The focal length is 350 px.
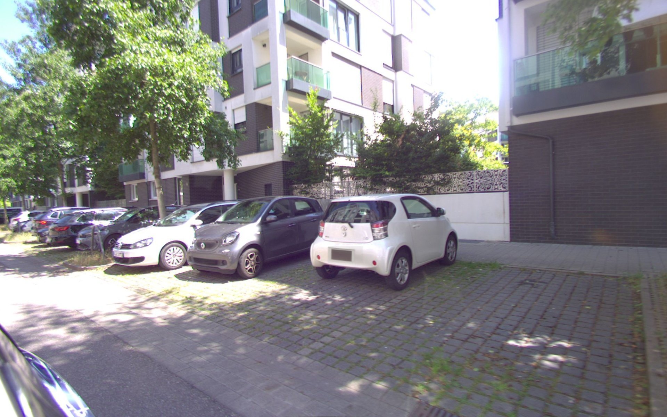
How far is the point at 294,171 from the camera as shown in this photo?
47.9 ft

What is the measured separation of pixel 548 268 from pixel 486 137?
3730cm

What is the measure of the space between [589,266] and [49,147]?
22689mm

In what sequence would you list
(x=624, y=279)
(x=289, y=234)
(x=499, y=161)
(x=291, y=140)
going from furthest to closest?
(x=499, y=161) → (x=291, y=140) → (x=289, y=234) → (x=624, y=279)

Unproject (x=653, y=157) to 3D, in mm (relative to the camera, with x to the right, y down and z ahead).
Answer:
(6941, -1034, 7395)

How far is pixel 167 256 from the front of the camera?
7861mm

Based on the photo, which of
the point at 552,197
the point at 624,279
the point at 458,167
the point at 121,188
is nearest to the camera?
the point at 624,279

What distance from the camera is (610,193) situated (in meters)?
7.89

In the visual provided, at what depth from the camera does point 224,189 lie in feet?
59.3

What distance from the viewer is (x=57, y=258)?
11070 mm

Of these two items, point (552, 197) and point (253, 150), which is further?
point (253, 150)

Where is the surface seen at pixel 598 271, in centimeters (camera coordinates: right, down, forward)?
(441, 101, 567)

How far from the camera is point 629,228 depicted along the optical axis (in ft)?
25.3

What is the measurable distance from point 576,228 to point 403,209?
216 inches

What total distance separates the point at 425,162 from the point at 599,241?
5.16 metres

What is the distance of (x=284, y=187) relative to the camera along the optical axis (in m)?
15.1

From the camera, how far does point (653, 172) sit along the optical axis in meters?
7.40

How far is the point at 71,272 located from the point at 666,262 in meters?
12.5

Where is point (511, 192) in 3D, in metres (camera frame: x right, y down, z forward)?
(4.91, -0.39, 9.31)

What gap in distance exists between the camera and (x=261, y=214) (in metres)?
7.10

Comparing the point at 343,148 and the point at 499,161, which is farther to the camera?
the point at 499,161

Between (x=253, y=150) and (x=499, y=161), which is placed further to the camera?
(x=499, y=161)

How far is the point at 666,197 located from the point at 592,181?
1.31 meters
